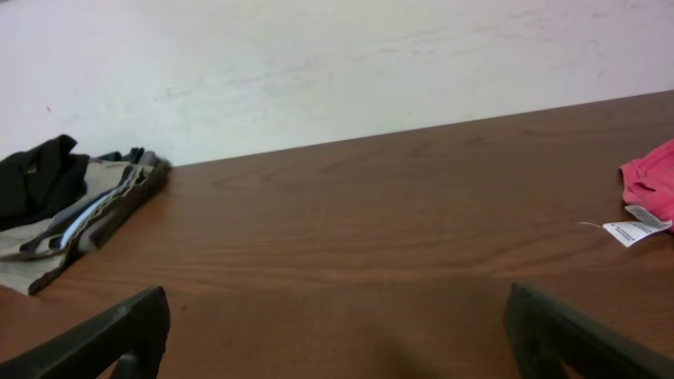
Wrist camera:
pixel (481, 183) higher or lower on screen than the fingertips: higher
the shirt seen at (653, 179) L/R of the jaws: right
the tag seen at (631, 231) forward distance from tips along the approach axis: 19.0 cm
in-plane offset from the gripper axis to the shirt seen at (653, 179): 30.6 cm right / 5.7 cm down
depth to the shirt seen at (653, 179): 32.6 cm
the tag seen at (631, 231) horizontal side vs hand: right
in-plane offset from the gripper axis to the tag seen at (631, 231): 26.5 cm right / 8.9 cm down
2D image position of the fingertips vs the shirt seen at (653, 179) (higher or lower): lower
